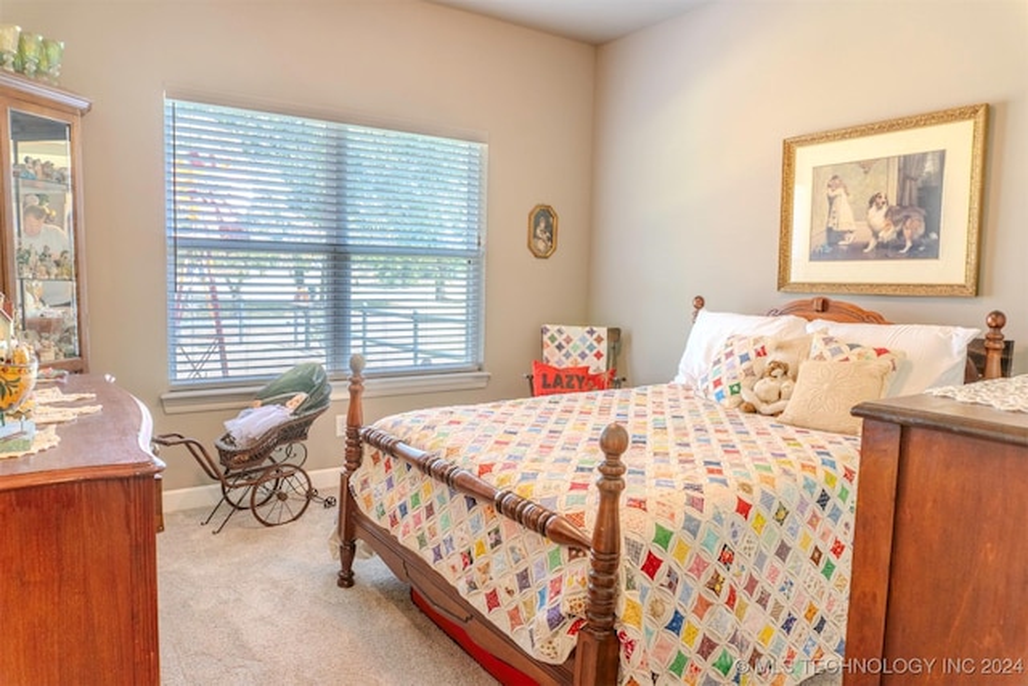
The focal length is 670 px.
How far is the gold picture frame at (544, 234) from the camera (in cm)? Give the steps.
Edge pixels: (543, 203), (542, 259)
True size ≈ 38.0 cm
Apparent size = sqrt((543 - 542)^2 + (259 - 203)^2) = 56 px
Distance from the camera = focal length * true size / apparent size = 670 * 38.0 / 56 = 454.6 cm
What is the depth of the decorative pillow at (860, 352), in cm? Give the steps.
Edge pixels: (811, 343), (903, 359)
True size ≈ 38.7 cm
Apparent size = sqrt((903 - 811)^2 + (359 - 343)^2) = 93 px
Distance from the camera = focal length * true size / apparent size = 670 * 38.7 / 93 = 278.8 cm
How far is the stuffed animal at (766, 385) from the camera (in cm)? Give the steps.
Edge pixels: (771, 360), (771, 416)
True size ≈ 23.9 cm
Apparent size = 416 - 360 = 56 px
Distance from the camera = focal length * true size / apparent size = 670 * 23.9 / 56 = 285.9 cm
